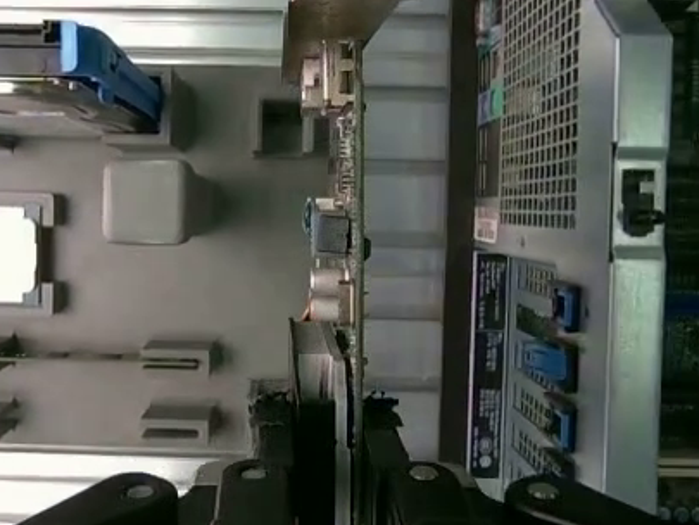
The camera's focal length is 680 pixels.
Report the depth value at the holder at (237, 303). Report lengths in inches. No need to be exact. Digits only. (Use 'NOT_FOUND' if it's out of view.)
14
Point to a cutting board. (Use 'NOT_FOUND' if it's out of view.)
NOT_FOUND
